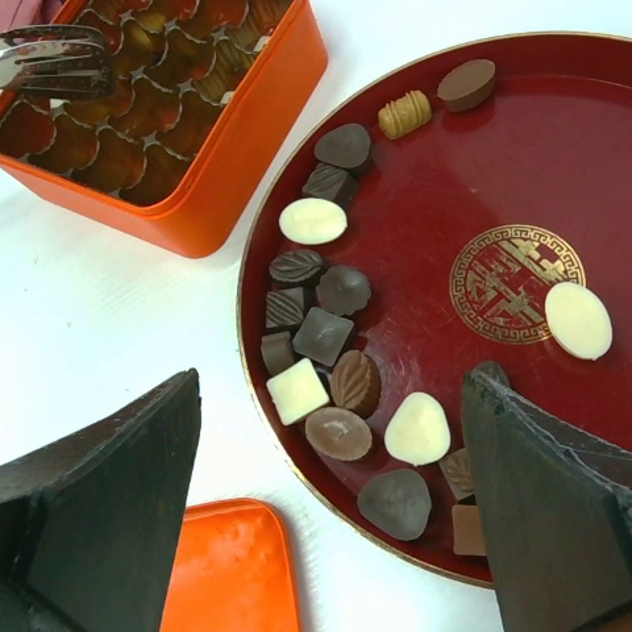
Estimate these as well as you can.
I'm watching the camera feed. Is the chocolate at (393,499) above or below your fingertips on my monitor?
below
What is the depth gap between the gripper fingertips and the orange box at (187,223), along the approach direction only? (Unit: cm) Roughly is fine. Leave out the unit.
17
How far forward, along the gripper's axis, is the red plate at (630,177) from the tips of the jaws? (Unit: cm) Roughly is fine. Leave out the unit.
17
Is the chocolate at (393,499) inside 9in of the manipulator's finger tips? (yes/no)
yes
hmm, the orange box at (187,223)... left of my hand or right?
left
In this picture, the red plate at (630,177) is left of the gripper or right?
right
